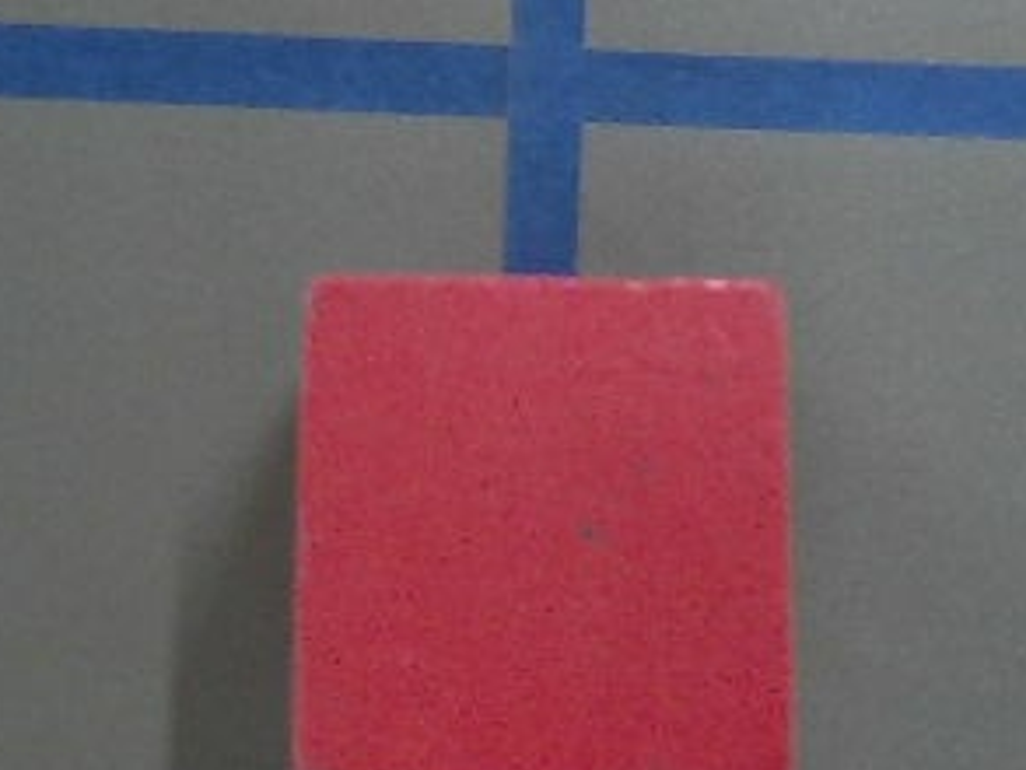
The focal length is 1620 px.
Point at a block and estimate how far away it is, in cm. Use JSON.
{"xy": [544, 460], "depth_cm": 16.3}
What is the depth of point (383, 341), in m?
0.164
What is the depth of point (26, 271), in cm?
21.4
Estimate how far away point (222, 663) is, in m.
0.209
